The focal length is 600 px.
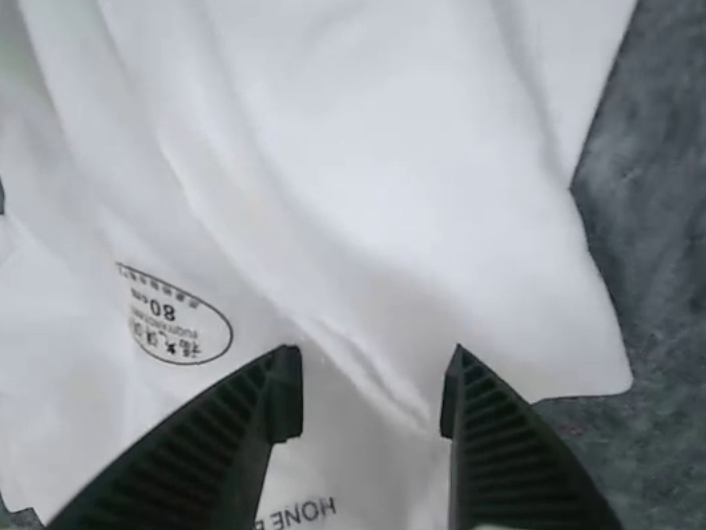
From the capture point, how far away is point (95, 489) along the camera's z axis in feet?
0.283

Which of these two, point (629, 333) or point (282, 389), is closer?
point (282, 389)

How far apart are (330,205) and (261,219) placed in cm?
1.5

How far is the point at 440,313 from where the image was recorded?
132 millimetres

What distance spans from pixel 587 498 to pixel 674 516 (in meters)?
0.110

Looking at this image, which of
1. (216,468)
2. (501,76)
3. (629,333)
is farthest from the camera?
(629,333)

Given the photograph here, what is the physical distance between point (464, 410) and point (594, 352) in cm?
4.6

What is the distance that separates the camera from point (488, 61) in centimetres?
11.3

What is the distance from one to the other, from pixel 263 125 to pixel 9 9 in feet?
0.183

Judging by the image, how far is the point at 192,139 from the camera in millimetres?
120

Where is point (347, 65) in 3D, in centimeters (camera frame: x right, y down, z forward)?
(-0.1, -3.7, 11.1)

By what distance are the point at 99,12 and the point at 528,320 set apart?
105 millimetres

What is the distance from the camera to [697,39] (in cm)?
10.8

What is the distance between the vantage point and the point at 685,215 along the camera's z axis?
0.411 feet

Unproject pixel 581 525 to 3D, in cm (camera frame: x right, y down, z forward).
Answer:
(3.0, 3.5, 8.2)

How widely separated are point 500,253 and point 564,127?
0.091 feet

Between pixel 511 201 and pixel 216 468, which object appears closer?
pixel 216 468

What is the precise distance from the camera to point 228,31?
0.112 meters

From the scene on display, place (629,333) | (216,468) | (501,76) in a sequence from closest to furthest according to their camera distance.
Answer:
(216,468)
(501,76)
(629,333)

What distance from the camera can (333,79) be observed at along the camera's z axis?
112mm

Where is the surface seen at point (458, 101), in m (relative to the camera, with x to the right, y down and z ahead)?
(0.020, -0.031, 0.112)

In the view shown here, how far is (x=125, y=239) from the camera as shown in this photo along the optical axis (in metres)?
0.129

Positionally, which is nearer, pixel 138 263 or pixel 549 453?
pixel 549 453
